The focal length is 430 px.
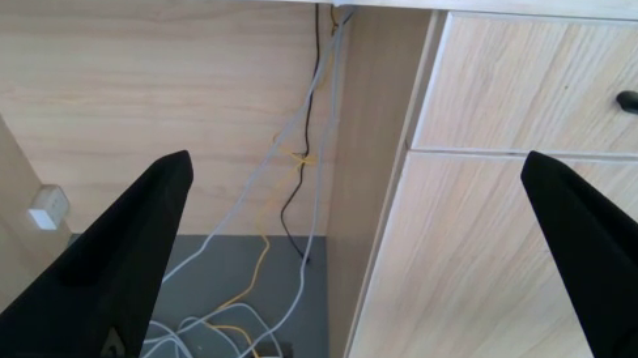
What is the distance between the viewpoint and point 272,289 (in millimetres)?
1168

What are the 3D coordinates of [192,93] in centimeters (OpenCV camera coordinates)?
(-26.2, -17.9, 93.4)

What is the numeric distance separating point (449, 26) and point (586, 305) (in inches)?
8.97

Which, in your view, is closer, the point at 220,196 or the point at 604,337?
the point at 604,337

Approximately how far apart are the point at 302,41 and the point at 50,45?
481 mm

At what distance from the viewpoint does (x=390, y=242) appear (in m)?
0.47

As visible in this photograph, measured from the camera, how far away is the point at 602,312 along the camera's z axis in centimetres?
9.5

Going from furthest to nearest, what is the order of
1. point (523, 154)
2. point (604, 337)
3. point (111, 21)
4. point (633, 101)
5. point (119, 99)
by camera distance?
point (119, 99), point (111, 21), point (523, 154), point (633, 101), point (604, 337)

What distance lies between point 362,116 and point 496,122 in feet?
0.91

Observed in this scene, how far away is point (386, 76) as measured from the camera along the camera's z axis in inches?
17.95

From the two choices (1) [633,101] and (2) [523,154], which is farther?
(2) [523,154]

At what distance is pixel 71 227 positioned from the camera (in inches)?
49.04

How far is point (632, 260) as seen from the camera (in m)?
0.09

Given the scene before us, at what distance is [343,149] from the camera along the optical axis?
837mm

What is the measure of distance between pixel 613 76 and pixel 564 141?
0.07 meters

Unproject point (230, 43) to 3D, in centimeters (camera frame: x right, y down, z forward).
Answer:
(-16.7, -25.9, 85.3)

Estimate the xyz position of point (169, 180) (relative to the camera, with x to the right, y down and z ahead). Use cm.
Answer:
(-3.8, 0.1, 11.4)

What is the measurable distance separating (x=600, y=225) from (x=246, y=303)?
1116 millimetres

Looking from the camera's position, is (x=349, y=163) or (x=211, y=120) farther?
(x=211, y=120)

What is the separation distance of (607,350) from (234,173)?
3.417ft

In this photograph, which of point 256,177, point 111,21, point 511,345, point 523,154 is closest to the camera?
point 523,154

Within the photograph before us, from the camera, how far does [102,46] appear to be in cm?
85.6

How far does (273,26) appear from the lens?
826 mm
